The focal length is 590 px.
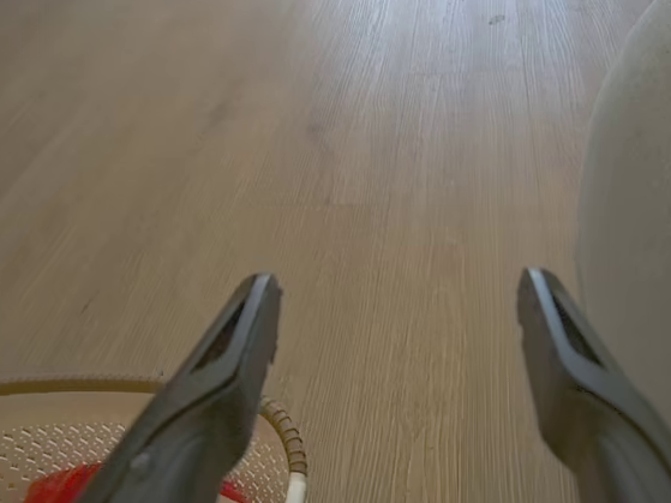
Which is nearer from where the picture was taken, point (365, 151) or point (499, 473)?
point (499, 473)

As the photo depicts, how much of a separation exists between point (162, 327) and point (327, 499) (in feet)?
0.838

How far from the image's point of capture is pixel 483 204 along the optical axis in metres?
0.683

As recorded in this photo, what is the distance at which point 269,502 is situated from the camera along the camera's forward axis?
39.1 centimetres

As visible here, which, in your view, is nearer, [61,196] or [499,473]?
[499,473]

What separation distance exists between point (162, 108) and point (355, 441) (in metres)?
0.636

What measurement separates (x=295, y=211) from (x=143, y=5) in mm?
781

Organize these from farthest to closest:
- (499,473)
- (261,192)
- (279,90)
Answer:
(279,90) → (261,192) → (499,473)

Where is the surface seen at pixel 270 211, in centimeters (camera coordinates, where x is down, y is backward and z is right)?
(-4.8, -73.4, -7.7)

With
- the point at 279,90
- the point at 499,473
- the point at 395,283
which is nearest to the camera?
the point at 499,473

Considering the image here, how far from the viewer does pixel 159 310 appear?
0.662 m

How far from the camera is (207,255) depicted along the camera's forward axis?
2.312ft

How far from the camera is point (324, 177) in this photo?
2.498 ft

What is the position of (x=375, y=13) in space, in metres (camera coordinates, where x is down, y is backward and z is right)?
(-0.429, -1.042, 0.071)

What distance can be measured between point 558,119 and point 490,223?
216 mm

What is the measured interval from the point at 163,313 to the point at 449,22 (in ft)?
2.208

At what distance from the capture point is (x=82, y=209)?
31.76 inches

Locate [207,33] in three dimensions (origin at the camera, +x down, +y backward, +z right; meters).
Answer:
(-0.407, -1.102, -0.239)

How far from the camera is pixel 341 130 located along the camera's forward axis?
82.0 centimetres

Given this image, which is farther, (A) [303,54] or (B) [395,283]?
(A) [303,54]

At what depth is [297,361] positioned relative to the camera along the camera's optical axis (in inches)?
23.16

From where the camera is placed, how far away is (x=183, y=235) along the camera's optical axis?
0.736m

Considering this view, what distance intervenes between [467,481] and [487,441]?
39 millimetres
